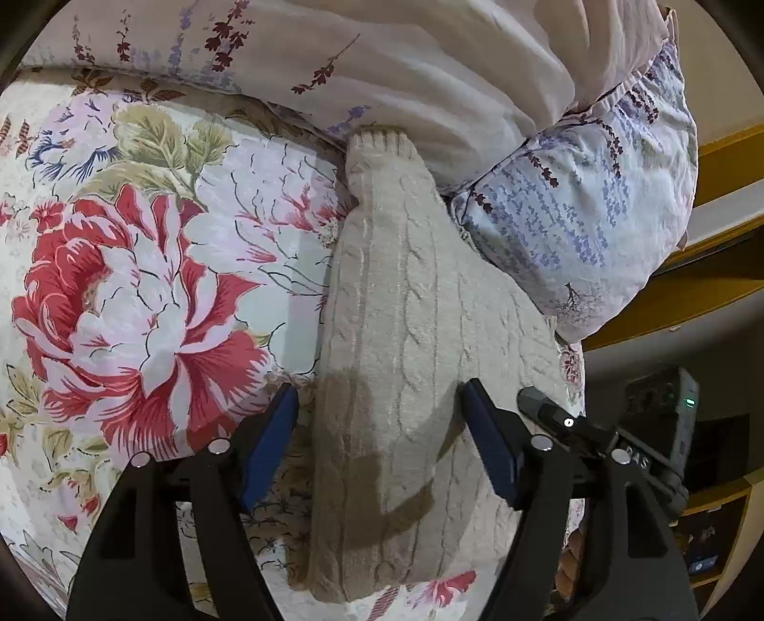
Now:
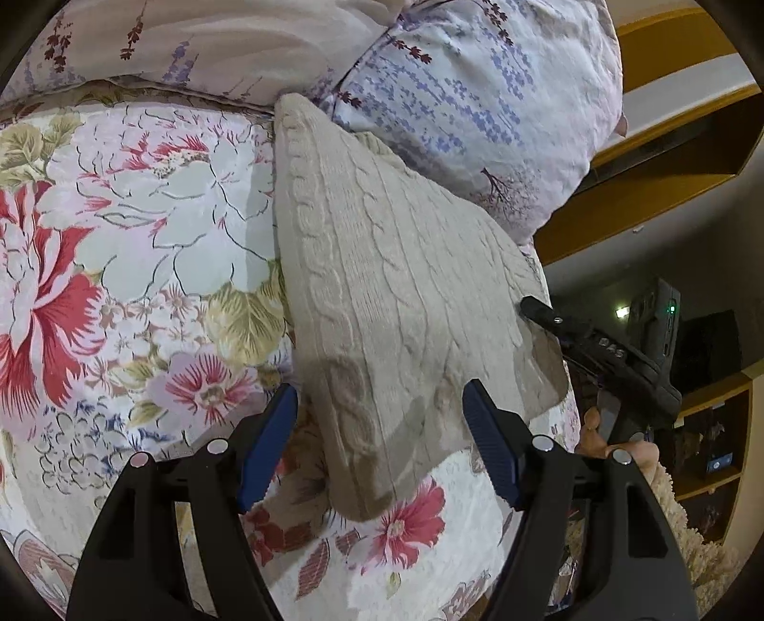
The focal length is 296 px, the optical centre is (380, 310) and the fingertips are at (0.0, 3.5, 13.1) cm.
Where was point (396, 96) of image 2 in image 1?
[522, 212]
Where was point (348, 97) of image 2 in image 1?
[482, 200]
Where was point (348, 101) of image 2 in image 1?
[481, 204]
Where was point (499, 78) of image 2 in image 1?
[603, 208]
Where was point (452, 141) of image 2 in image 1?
[553, 258]
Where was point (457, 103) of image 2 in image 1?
[566, 226]
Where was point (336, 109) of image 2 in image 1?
[469, 208]
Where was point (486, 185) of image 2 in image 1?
[565, 296]
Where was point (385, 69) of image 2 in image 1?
[519, 183]
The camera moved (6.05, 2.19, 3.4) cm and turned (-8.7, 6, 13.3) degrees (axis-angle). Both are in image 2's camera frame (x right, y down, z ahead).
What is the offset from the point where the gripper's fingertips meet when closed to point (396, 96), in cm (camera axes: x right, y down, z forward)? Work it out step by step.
Same point in image 1: (522, 212)
Lens distortion: too large to triangulate
Depth ≈ 18.0 cm
Right of the camera ≈ 1.2 cm
Down from the camera ≈ -16.2 cm
From the fingertips = (right, down, depth) − fingertips = (1.2, -16.2, 18.0) − (0.0, 3.5, 13.1) = (1.2, -19.7, 4.9) cm
Would the fingertips close on that exact spot? no
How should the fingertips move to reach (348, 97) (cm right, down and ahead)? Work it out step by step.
Same point in image 1: (482, 200)
Lens distortion: too large to triangulate
Depth ≈ 18.3 cm
Right of the camera ≈ -2.4 cm
Down from the camera ≈ -16.4 cm
From the fingertips = (right, down, depth) − fingertips = (-2.4, -16.4, 18.3) − (0.0, 3.5, 13.1) = (-2.4, -19.9, 5.2) cm
Would the fingertips close on that exact spot? no
